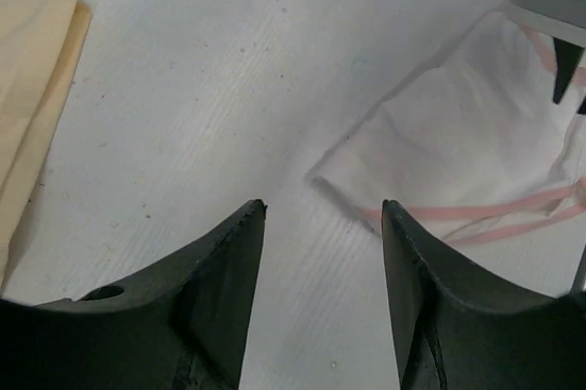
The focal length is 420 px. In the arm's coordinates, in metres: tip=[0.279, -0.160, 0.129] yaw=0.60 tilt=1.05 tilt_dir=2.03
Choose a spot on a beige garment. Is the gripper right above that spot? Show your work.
Beige garment: pixel (44, 22)
Where the gripper would land: (286, 212)
Error right in the picture ≈ -0.144 m
Error up in the picture ≈ 0.105 m
Picture right, in the arm's axes = (cos(yaw), sin(yaw)) = (cos(0.60), sin(0.60)) = (0.825, 0.565)
Picture up, in the arm's axes = (-sin(yaw), cos(yaw)) = (-0.565, 0.825)
Move = error right × picture right + error up × picture up = -0.144 × (0.825, 0.565) + 0.105 × (-0.565, 0.825) = (-0.178, 0.005) m
Target = tip + move = (0.279, -0.160) + (-0.178, 0.005) = (0.101, -0.155) m
Distance to move = √((-0.178)² + 0.005²) = 0.178 m
Lined up (within 0.02 m)? 0.178 ≥ 0.02, so no
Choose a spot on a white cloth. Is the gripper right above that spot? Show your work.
White cloth: pixel (487, 162)
Where the gripper would land: (286, 212)
Error right in the picture ≈ 0.149 m
Error up in the picture ≈ 0.037 m
Picture right, in the arm's axes = (cos(yaw), sin(yaw)) = (cos(0.60), sin(0.60)) = (0.825, 0.565)
Picture up, in the arm's axes = (-sin(yaw), cos(yaw)) = (-0.565, 0.825)
Move = error right × picture right + error up × picture up = 0.149 × (0.825, 0.565) + 0.037 × (-0.565, 0.825) = (0.102, 0.115) m
Target = tip + move = (0.279, -0.160) + (0.102, 0.115) = (0.381, -0.045) m
Distance to move = √(0.102² + 0.115²) = 0.154 m
Lined up (within 0.02 m)? 0.154 ≥ 0.02, so no
